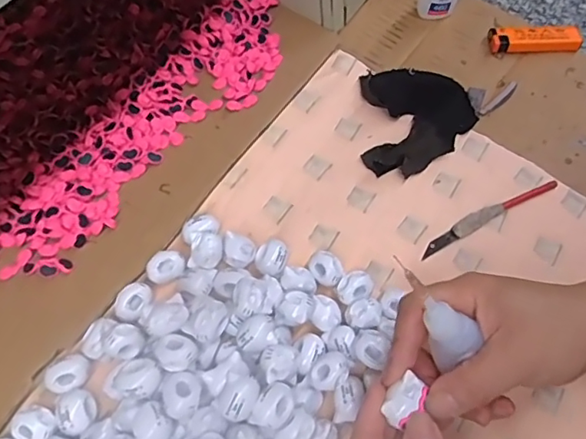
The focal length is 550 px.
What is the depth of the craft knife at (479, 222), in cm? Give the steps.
Edge pixels: (424, 251), (554, 180)
Real size across the view ≈ 11.1 cm
Size in the image = √((554 - 424)² + (251 - 180)²) = 148 px
Depth = focal length × real size / size in the image = 550 × 11.1 / 148 = 41.2 cm
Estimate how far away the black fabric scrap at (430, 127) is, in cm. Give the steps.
Edge pixels: (362, 98), (470, 98)
Real size across the view ≈ 8.6 cm
Size in the image = 470 - 362 = 108 px
Depth = focal length × real size / size in the image = 550 × 8.6 / 108 = 43.8 cm
